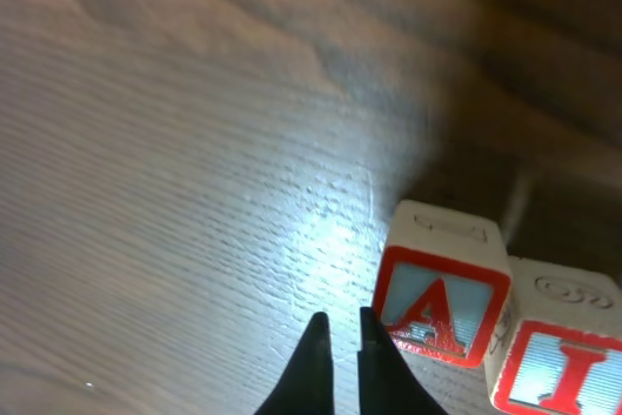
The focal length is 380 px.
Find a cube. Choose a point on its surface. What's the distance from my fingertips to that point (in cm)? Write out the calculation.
Where the fingertips would meet: pixel (332, 341), depth ≈ 9.5 cm
Cube: pixel (445, 275), depth ≈ 8.9 cm
Ahead = object depth - fingertip depth = 8.9 - 9.5 = -0.6 cm
Right of the fingertips ≈ 2.6 cm
Down from the fingertips ≈ -1.8 cm
Total distance = √(ahead² + right² + down²) = √((-0.6)² + 2.6² + (-1.8)²) = 3.2 cm
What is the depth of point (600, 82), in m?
0.093
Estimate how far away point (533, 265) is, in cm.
11.0
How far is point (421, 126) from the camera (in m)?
0.108
